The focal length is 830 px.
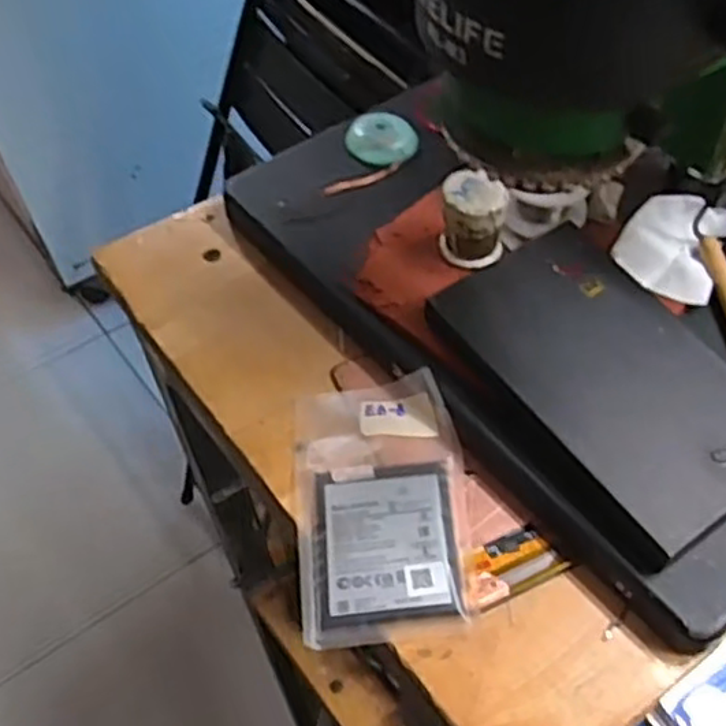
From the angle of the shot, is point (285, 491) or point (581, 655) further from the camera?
point (285, 491)

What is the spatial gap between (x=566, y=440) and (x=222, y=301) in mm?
221

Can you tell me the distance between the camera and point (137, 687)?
1.379m

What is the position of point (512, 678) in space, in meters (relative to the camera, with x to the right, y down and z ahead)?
(0.067, 0.141, 0.353)

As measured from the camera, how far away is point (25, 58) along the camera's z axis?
1449 millimetres

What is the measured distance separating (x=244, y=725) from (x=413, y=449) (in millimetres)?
1087

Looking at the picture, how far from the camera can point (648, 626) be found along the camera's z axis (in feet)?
1.175

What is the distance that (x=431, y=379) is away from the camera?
0.422 metres

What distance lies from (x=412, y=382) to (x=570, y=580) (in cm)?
12.8

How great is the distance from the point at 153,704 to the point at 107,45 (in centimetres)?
109.2

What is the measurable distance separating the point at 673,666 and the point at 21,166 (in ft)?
4.844

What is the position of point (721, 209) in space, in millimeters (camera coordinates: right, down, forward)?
(219, -91, 490)

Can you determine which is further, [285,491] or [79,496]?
[79,496]

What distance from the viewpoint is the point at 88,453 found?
1738 millimetres

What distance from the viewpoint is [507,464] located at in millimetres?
402

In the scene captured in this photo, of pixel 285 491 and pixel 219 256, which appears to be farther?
pixel 219 256

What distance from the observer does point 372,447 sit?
1.391 ft

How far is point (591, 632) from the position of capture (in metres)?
0.364

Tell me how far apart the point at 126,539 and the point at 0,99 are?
78.9 cm

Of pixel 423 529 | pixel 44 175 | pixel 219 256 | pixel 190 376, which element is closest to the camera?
pixel 423 529

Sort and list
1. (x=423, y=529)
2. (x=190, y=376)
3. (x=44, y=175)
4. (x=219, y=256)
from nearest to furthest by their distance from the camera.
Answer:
(x=423, y=529)
(x=190, y=376)
(x=219, y=256)
(x=44, y=175)

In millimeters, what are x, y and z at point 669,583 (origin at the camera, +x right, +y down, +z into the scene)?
(138, 99, 353)

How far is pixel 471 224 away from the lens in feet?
1.441
